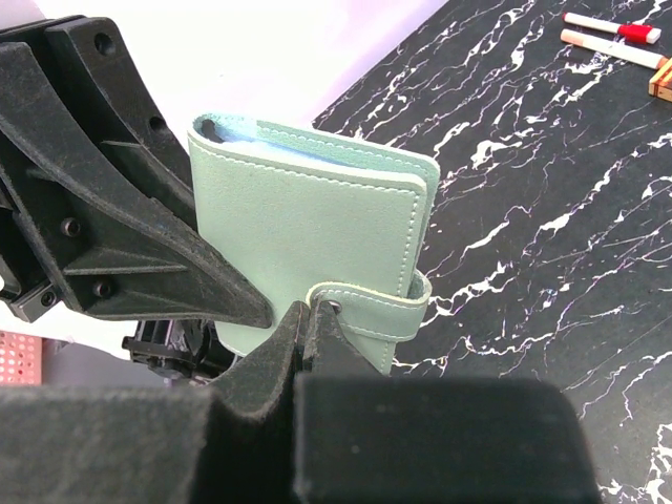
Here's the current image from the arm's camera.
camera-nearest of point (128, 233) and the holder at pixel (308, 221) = The holder at pixel (308, 221)
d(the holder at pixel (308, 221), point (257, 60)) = 59.0 centimetres
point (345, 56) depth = 70.5 centimetres
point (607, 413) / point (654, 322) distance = 8.5 centimetres
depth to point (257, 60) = 65.4 centimetres
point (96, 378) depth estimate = 69.7 centimetres
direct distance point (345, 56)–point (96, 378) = 63.2 centimetres
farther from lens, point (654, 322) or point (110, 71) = Point (654, 322)
